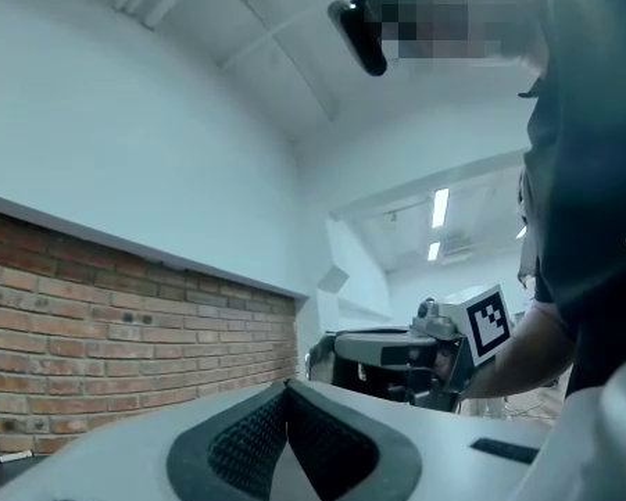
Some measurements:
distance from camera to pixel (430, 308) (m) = 0.24
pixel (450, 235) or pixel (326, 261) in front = pixel (326, 261)
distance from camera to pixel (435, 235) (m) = 5.02
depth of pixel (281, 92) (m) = 1.64
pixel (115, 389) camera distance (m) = 0.38
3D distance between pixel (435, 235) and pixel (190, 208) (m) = 5.54
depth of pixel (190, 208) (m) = 0.75
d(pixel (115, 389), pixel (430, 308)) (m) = 0.83
